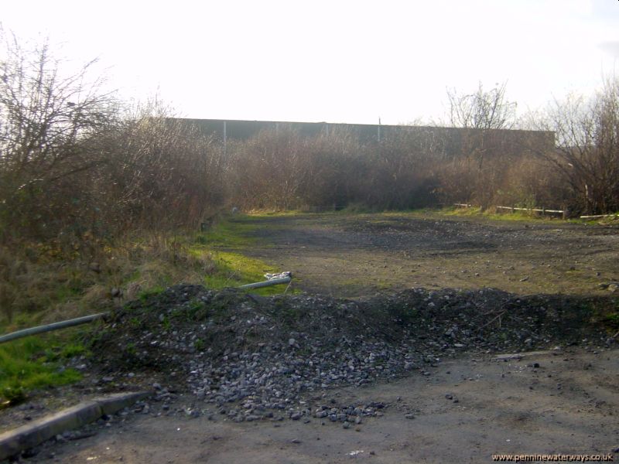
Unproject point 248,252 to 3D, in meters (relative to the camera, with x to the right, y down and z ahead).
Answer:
(-1.83, 0.62, 18.47)

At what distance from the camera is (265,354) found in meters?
7.07

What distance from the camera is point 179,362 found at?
6953mm

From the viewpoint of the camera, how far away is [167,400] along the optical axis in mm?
6152

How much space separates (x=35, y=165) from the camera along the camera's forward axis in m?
9.97

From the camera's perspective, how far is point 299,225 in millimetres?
30578

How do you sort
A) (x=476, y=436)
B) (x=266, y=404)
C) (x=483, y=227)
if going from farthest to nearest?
(x=483, y=227) → (x=266, y=404) → (x=476, y=436)

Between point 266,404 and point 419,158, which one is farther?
point 419,158

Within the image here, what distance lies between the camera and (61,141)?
1025 cm

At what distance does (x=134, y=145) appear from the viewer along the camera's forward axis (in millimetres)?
13664

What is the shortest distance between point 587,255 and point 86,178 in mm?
11549

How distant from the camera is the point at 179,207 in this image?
51.0ft

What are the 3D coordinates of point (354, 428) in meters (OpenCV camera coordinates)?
(0.40, 1.72, 5.35)

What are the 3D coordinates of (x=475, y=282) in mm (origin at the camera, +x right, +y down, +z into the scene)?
(3166, 967, 11672)

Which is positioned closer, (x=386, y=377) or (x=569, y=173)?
(x=386, y=377)

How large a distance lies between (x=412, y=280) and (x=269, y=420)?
676 centimetres

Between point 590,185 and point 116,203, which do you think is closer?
point 116,203

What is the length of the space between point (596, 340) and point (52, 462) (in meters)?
6.57

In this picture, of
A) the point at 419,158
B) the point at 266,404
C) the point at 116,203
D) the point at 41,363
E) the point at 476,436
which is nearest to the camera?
the point at 476,436

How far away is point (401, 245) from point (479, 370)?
12646mm

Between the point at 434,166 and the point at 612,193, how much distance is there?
16.6m

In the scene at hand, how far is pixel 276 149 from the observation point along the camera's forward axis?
147ft

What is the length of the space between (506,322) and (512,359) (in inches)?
53.3
